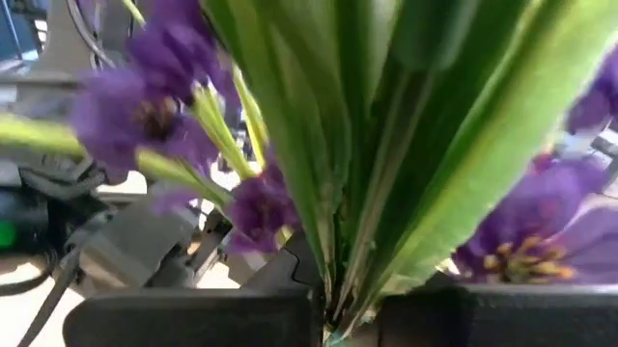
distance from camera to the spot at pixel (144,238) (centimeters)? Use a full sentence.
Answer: In this image, the depth of the spot at pixel (144,238) is roughly 17.6 cm.
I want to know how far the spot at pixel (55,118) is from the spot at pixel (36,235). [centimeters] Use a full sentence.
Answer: A string stretched from the spot at pixel (55,118) to the spot at pixel (36,235) would measure 7.9 cm.
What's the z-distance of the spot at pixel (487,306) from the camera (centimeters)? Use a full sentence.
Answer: The camera sees the spot at pixel (487,306) at a depth of 3.4 cm.
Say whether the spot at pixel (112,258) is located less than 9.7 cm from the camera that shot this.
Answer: No.
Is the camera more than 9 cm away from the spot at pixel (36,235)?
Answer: Yes.
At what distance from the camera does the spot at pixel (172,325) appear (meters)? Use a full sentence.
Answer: The distance from the camera to the spot at pixel (172,325) is 0.034 m.
